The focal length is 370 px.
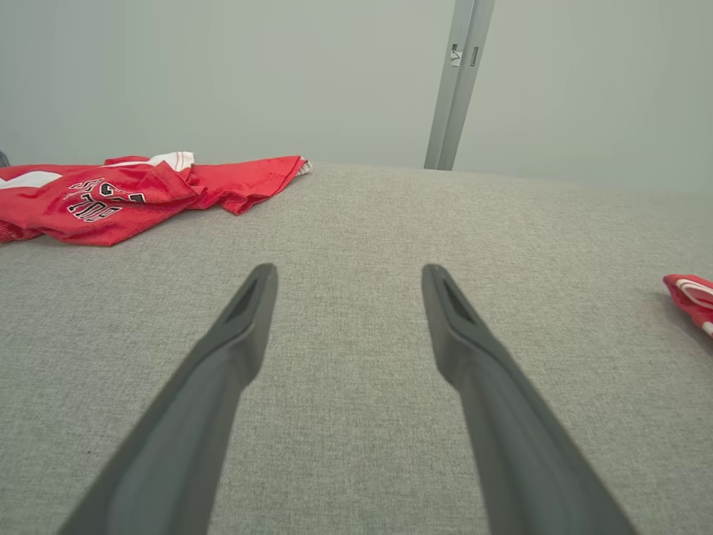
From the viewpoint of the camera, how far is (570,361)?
23.8cm

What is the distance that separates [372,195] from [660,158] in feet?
2.65

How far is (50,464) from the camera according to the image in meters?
0.17

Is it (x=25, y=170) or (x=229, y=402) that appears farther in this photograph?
(x=25, y=170)

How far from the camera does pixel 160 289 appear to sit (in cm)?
25.2

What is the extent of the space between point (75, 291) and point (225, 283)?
10.5 centimetres

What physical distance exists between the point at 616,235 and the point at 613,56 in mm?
554

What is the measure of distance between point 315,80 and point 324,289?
1.925 ft

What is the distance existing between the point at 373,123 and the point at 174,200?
540mm

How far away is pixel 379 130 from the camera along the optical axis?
763 millimetres

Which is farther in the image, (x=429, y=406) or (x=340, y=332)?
(x=340, y=332)

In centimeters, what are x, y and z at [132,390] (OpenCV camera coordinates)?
(-12.5, 6.9, 19.5)

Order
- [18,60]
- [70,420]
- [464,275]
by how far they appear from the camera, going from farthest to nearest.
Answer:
1. [18,60]
2. [464,275]
3. [70,420]

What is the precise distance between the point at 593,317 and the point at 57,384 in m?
0.35

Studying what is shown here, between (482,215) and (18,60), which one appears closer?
(482,215)

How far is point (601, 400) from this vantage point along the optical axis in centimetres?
22.0

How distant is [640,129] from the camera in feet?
2.56

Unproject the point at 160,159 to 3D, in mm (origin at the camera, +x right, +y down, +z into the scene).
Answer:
(-200, -110, 352)

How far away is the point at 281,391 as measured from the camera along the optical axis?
0.20 meters

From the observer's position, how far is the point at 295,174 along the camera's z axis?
1.325ft

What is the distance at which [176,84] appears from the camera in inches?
27.31

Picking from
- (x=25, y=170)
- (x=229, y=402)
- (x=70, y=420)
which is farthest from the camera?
(x=25, y=170)

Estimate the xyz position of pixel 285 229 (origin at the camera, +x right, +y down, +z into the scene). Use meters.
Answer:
(-0.064, -0.034, 0.323)
